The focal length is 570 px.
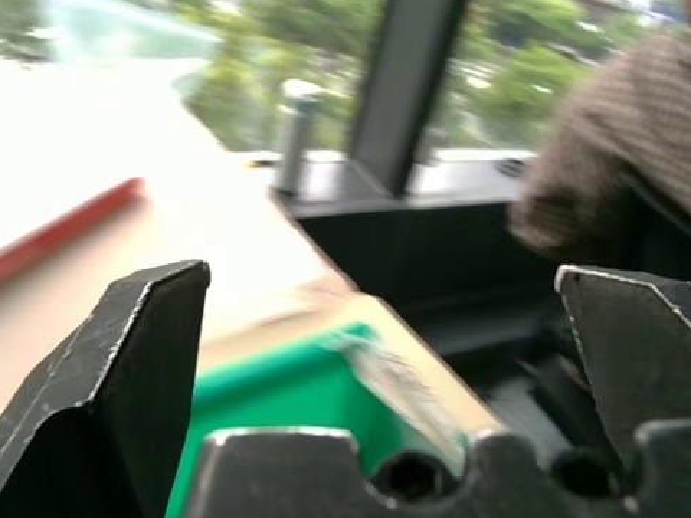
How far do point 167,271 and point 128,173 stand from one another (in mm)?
382

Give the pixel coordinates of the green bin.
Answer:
[282, 399]

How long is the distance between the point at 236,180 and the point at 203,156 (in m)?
0.049

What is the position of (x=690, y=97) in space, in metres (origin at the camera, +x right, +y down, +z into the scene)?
(0.377, -0.177, 0.618)

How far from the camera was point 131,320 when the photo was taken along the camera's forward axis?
69 millimetres

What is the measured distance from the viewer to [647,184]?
0.655 m

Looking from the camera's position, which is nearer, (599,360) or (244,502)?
(244,502)

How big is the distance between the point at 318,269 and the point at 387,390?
205 mm

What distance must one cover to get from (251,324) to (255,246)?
90 millimetres

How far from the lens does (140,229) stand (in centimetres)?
42.3

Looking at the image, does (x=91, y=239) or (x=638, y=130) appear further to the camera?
(x=638, y=130)

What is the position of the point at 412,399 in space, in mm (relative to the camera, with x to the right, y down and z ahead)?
(28, 58, 235)

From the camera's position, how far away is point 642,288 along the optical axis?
0.077 meters

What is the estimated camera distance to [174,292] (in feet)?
0.266

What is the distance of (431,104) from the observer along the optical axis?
3.716ft

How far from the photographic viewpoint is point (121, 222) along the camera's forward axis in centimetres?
42.3

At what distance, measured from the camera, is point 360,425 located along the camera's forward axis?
0.252m

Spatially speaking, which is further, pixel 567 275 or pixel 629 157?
pixel 629 157
